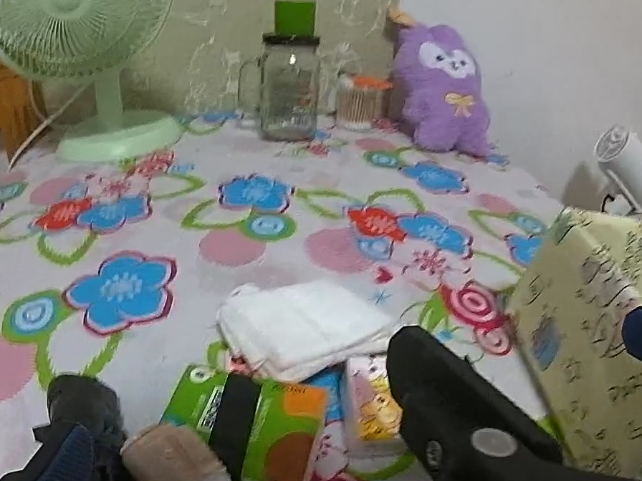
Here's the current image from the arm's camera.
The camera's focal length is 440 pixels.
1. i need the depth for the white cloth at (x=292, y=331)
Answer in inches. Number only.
9.0
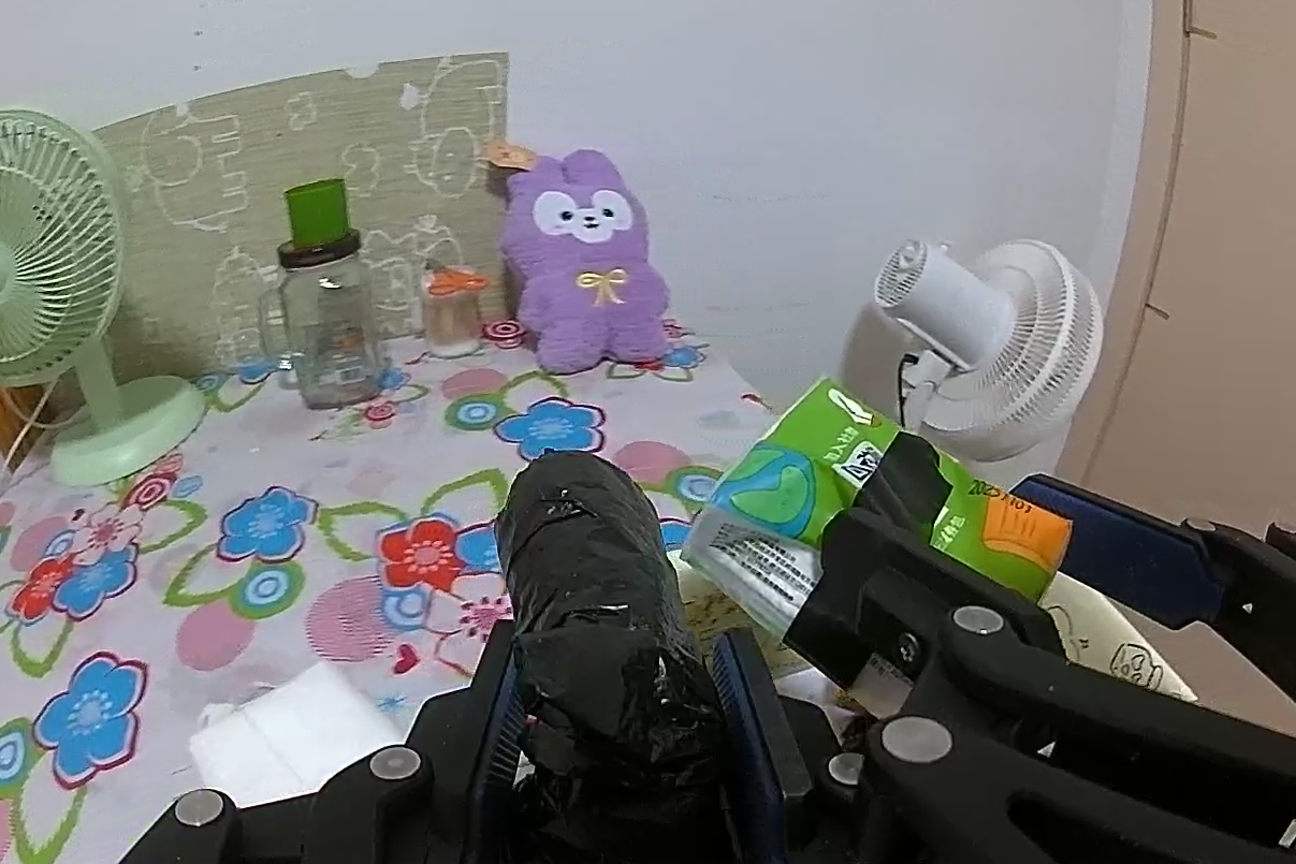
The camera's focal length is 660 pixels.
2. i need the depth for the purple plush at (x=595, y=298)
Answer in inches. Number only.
21.7
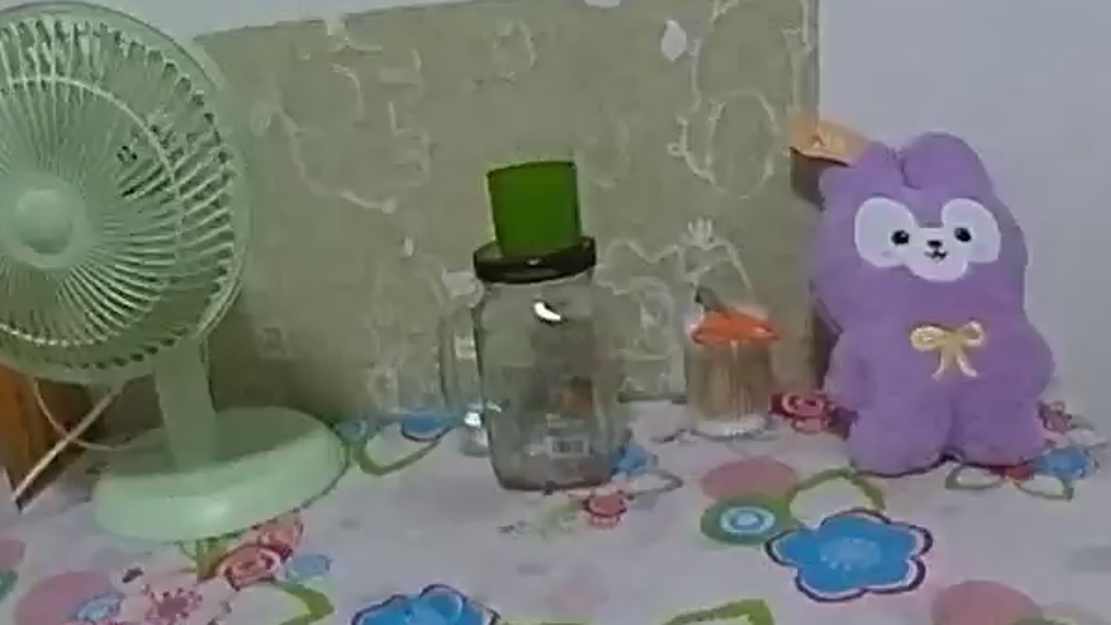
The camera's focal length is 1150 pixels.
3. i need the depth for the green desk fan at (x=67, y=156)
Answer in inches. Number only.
20.4
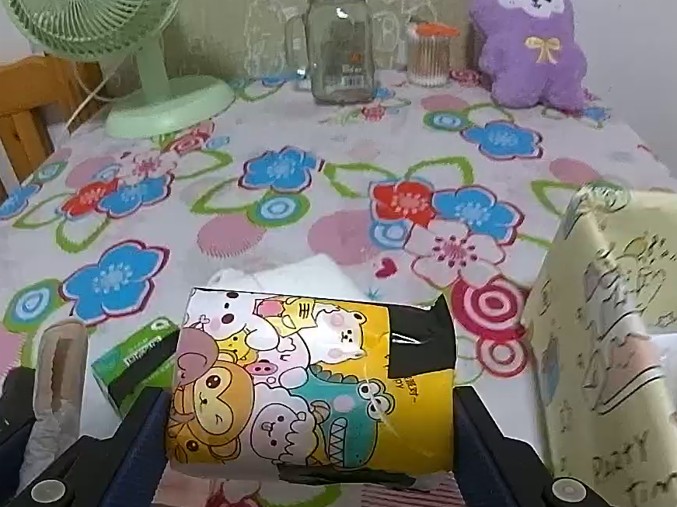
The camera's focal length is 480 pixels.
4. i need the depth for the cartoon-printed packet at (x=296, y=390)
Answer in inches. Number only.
4.3
